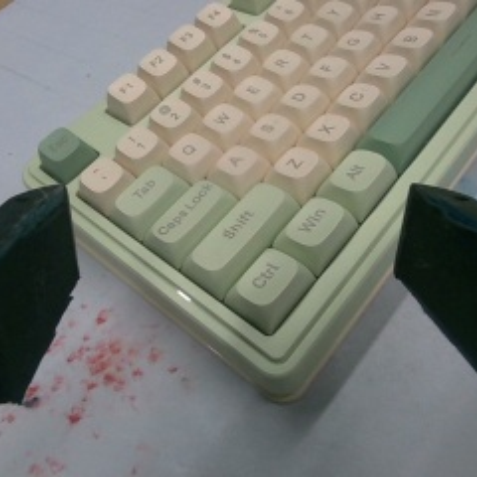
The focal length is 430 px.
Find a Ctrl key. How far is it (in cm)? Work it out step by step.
Position in the image: (265, 293)
Edges: (245, 319), (293, 259)
Size in the image = √((293 − 245)² + (319 − 259)²) = 77 px
Real size ≈ 2.2 cm
Distance from the camera = focal length × real size ÷ size in the image = 430 × 2.2 ÷ 77 = 12.3 cm
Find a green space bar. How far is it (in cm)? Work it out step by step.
Position in the image: (400, 134)
Edges: (431, 61), (468, 91)
Size in the image = √((468 − 431)² + (91 − 61)²) = 48 px
Real size ≈ 1.7 cm
Distance from the camera = focal length × real size ÷ size in the image = 430 × 1.7 ÷ 48 = 15.2 cm
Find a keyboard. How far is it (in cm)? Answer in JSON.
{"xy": [241, 161], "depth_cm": 15.2}
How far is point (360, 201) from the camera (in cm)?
13.5
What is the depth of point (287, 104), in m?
0.163
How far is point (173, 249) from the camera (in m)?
0.139
